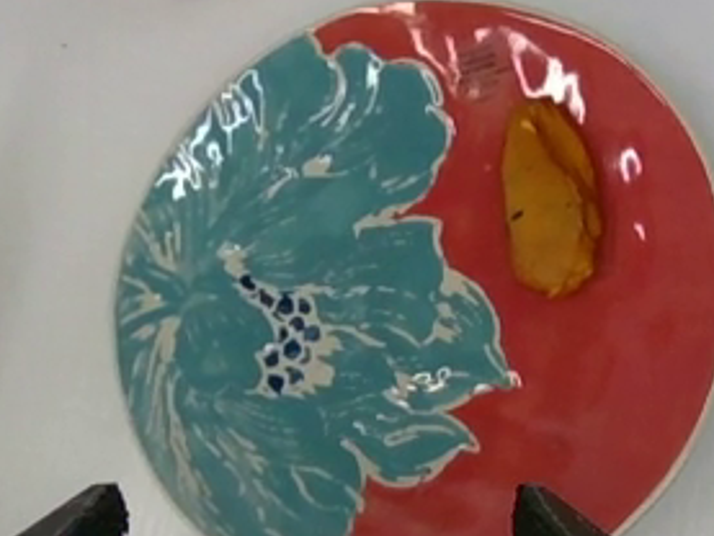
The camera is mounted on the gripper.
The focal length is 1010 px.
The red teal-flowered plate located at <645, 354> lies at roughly 0.318 meters from the camera.
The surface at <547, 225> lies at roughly 0.332 meters from the camera.
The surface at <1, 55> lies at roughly 0.456 meters from the camera.
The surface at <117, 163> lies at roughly 0.421 meters from the camera.
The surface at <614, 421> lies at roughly 0.316 meters from the camera.
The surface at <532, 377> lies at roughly 0.334 meters from the camera.
